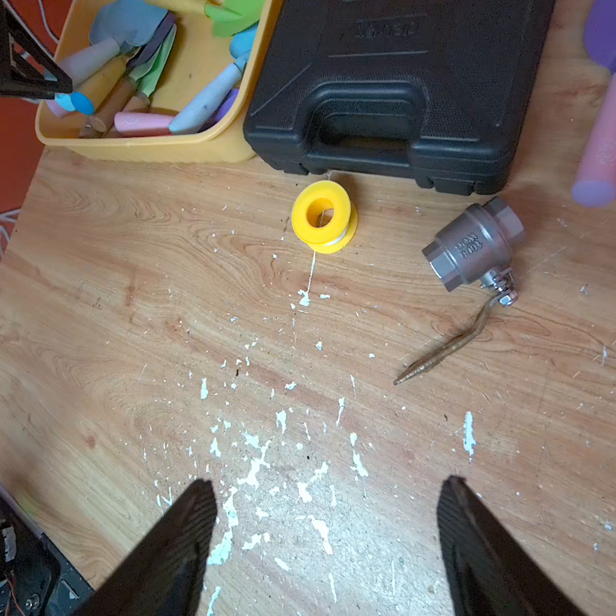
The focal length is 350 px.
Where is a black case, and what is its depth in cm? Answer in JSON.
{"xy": [394, 88], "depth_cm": 26.4}
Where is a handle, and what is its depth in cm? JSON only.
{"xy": [602, 159], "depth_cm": 22.5}
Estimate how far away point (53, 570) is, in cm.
39.4
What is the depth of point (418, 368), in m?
0.27
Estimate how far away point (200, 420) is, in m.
0.35
